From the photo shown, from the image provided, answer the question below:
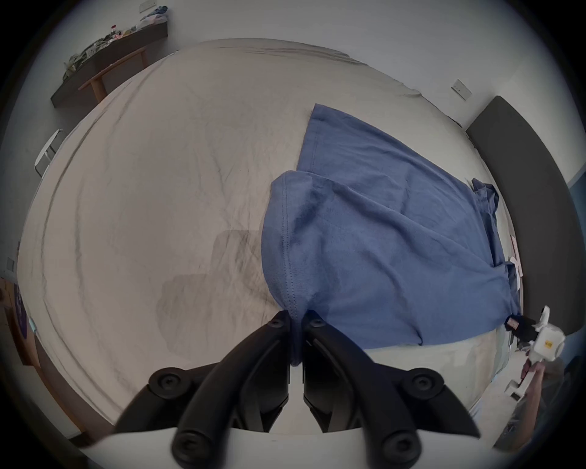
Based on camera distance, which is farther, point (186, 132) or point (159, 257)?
point (186, 132)

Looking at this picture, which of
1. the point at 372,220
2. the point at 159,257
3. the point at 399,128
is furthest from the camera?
the point at 399,128

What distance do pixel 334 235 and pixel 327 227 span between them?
1.2 cm

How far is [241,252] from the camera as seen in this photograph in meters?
0.166

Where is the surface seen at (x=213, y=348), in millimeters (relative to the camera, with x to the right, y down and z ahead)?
(-76, 107, 131)

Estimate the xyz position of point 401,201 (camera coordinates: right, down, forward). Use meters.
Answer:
(0.159, -0.050, 0.221)

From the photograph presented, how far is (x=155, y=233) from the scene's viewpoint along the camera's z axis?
6.05 inches

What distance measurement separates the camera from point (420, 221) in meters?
0.218

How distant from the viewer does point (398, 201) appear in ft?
0.721

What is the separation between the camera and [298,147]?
0.230 m

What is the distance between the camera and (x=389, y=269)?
176mm

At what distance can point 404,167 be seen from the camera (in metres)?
0.251

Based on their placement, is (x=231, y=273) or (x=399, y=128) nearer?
(x=231, y=273)

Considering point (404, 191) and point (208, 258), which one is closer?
point (208, 258)

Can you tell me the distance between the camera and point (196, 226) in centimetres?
16.6

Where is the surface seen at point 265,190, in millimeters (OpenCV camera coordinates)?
(-32, -52, 195)

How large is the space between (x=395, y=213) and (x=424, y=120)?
59.6cm

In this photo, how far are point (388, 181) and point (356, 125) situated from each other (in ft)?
0.414

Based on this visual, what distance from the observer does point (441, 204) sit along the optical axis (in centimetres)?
24.0

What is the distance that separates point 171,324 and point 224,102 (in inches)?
14.26

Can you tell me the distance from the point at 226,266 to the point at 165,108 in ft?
1.174

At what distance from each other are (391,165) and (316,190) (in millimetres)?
159

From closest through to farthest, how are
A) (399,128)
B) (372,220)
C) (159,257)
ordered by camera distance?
(159,257)
(372,220)
(399,128)
